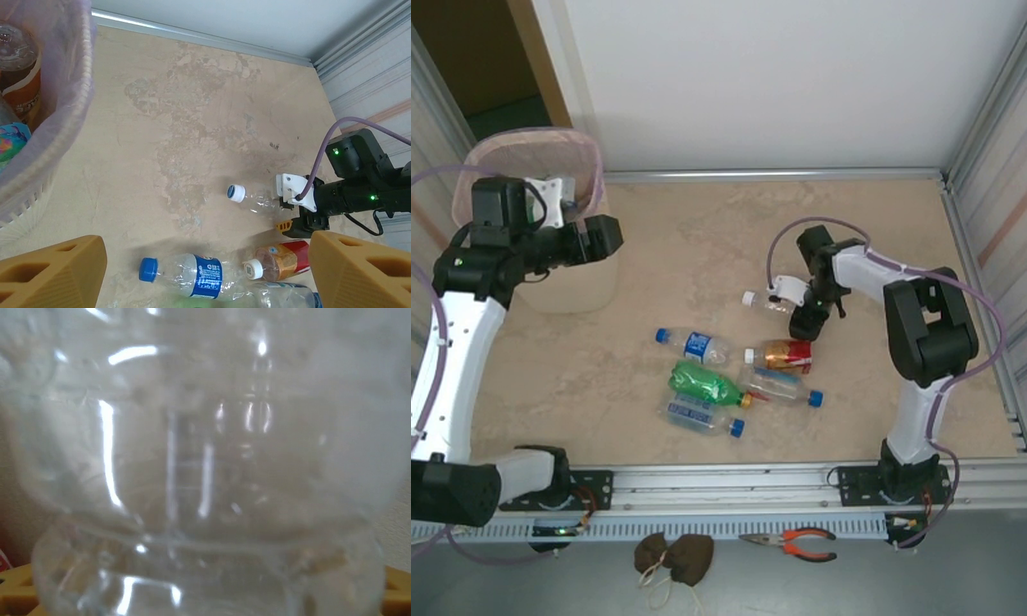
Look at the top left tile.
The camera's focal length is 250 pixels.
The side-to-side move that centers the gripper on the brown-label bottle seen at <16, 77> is one hundred seventy-one millimetres to the left.
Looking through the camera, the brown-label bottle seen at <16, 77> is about two hundred twenty-five millimetres away.
